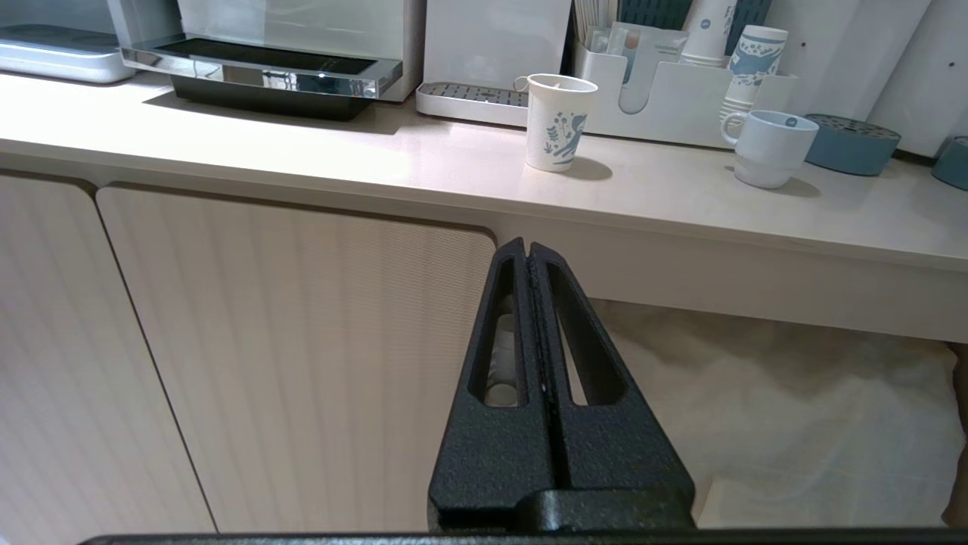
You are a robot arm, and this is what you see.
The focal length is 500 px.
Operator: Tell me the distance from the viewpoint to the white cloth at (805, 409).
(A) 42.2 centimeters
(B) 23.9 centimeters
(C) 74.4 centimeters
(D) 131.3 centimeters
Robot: C
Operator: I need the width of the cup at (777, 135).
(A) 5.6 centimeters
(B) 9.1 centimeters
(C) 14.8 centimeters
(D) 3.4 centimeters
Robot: B
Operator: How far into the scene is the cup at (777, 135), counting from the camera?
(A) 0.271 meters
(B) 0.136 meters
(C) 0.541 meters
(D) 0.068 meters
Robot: C
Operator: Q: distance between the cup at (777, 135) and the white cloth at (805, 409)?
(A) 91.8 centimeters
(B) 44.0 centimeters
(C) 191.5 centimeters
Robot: B
